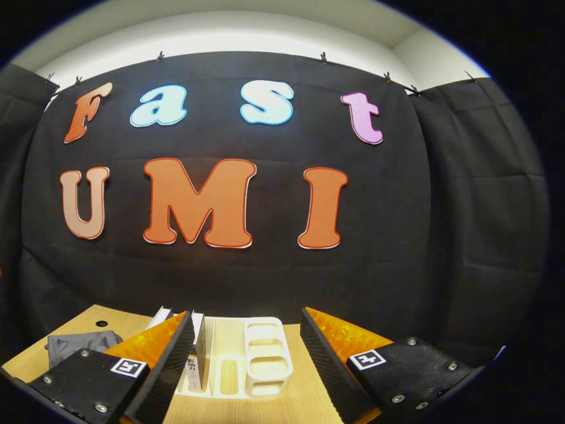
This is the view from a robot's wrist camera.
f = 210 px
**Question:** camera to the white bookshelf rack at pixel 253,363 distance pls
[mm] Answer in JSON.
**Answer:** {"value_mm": 330}

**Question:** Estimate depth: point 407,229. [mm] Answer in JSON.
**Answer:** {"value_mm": 770}

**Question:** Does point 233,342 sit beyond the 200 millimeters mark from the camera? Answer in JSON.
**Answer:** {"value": true}

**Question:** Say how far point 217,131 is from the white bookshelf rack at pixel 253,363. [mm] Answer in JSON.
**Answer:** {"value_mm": 731}

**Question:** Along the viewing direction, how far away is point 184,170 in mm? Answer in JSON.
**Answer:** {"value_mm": 571}

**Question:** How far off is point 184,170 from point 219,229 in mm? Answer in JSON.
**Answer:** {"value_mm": 232}

